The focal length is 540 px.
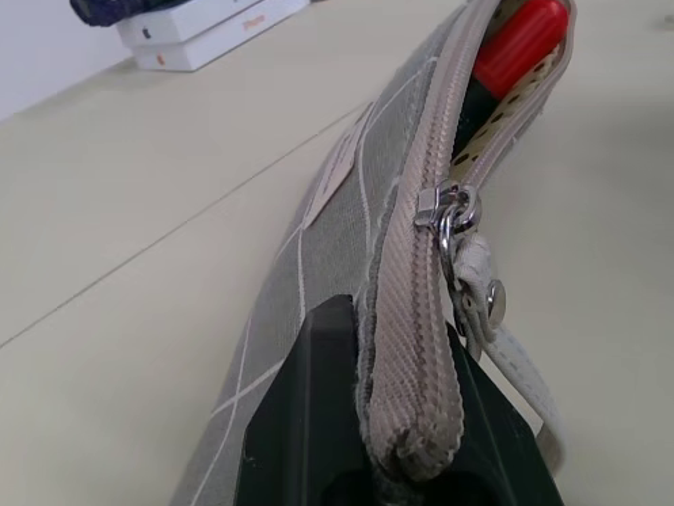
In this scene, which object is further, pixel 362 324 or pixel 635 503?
pixel 635 503

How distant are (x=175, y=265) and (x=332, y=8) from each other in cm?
39.2

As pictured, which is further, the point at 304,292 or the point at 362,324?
the point at 304,292

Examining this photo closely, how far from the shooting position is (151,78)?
0.516 m

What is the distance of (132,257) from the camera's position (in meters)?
0.267

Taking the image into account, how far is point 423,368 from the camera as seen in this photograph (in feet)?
0.207

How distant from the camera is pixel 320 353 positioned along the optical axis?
69mm

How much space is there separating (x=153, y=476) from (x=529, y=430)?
0.418ft

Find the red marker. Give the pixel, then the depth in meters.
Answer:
(517, 46), 0.149 meters

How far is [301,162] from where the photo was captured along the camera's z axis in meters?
0.299

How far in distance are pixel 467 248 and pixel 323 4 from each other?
1.805ft

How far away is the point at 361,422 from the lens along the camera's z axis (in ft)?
0.200

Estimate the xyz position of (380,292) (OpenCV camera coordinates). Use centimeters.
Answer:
(0.6, 0.5, 7.2)

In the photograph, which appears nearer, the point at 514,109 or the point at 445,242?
the point at 445,242

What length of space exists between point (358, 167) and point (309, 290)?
0.034 metres

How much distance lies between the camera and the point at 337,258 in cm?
12.0

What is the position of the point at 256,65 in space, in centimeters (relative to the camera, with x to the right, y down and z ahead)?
(-6.9, -16.1, 46.4)

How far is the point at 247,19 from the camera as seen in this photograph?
52.3 centimetres
